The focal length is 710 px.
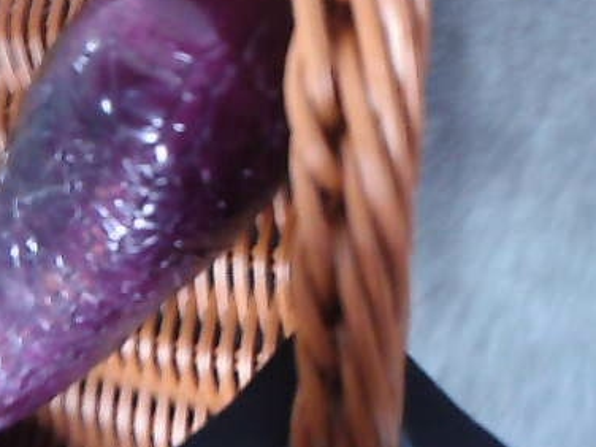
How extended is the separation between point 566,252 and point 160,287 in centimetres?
8.0

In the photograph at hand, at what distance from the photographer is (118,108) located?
0.11m

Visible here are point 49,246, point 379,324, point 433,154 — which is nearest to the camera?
point 379,324

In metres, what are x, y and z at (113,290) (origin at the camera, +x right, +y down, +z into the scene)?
(-0.032, 0.012, 0.126)

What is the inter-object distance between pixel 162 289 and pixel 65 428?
0.09m

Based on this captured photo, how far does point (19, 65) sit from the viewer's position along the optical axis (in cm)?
16.8

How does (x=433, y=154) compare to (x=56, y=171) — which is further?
(x=433, y=154)

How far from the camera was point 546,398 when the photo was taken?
0.495 feet

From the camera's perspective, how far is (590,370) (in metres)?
0.15

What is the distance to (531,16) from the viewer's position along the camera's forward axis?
0.14m

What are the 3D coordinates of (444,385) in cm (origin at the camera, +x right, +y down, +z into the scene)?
(3.3, 3.6, 15.9)

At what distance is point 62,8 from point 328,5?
10.5 centimetres

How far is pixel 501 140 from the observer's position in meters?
0.14

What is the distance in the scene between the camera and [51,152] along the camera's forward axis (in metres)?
0.12

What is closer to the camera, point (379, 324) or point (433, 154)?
point (379, 324)

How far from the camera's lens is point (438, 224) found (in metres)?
0.15

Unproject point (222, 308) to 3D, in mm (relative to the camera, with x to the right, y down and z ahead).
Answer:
(-18, 20, 169)

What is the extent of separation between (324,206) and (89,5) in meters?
0.07

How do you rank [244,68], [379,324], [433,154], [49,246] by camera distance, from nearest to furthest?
[379,324] → [244,68] → [49,246] → [433,154]

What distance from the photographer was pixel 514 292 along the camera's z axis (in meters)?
0.15

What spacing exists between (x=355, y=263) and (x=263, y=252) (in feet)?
0.27

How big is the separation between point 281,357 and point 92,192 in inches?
1.62
